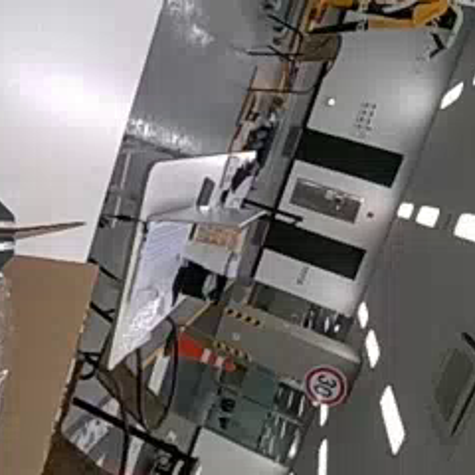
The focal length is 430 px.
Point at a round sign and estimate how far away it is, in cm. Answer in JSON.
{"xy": [323, 379], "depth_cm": 463.6}
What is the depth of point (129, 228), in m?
2.724
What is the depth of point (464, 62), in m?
8.316
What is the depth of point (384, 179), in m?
9.433
